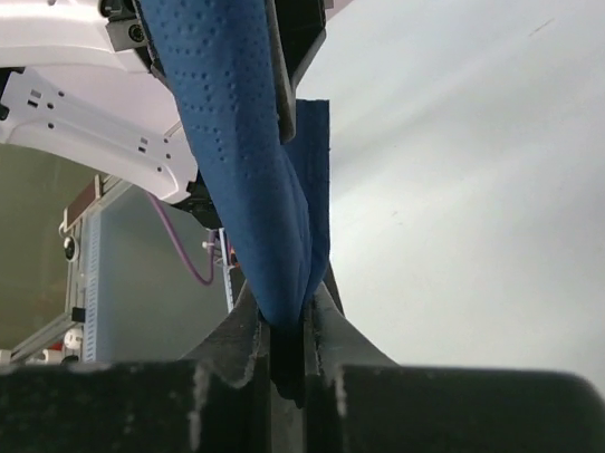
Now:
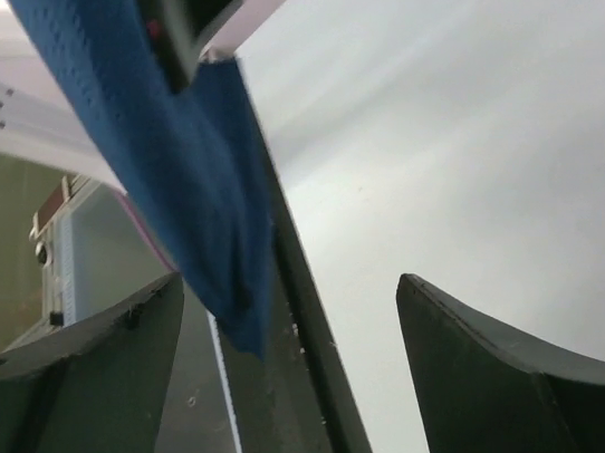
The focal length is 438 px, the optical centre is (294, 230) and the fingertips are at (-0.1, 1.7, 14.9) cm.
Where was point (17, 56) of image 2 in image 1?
[77, 63]
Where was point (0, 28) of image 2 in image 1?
[65, 36]
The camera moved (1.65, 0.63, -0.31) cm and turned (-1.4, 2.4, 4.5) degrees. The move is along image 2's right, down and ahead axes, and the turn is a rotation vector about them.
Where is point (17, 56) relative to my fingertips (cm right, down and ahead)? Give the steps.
Same point in image 1: (77, 63)
Lens distortion: small, but the point shifts too little to triangulate reliably
Depth by eye ≈ 28.4 cm
Right of the camera ≈ -18.2 cm
Down from the camera ≈ -11.5 cm
Offset = (right, down, depth) − fingertips = (-18.2, -11.5, 28.4) − (-0.1, 1.7, 14.9) = (-18.1, -13.2, 13.5) cm
If I closed now, would that point be between the fingertips? no
